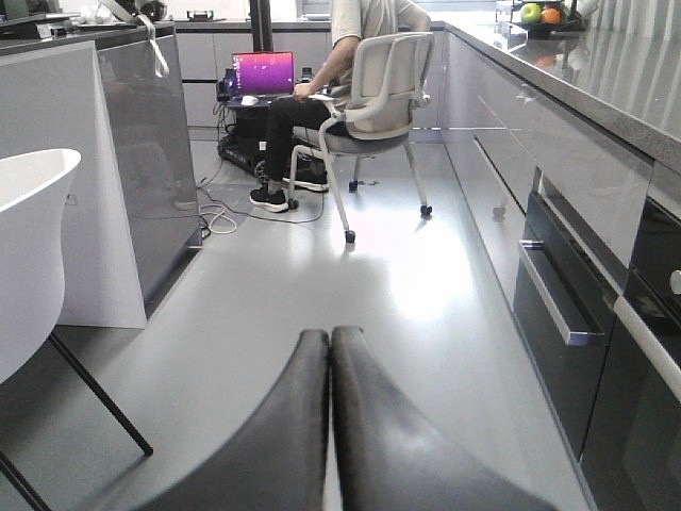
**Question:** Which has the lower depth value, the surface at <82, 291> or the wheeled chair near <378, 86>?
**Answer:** The surface at <82, 291>

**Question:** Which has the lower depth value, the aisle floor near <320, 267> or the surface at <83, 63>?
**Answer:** The surface at <83, 63>

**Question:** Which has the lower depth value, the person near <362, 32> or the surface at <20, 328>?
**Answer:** The surface at <20, 328>

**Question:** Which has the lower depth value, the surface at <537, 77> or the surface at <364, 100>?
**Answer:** The surface at <537, 77>

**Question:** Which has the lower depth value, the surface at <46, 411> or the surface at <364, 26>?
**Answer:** The surface at <46, 411>

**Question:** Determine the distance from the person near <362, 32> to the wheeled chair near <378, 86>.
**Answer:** Approx. 0.23 meters

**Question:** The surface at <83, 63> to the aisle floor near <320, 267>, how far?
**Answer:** Approx. 1.13 meters

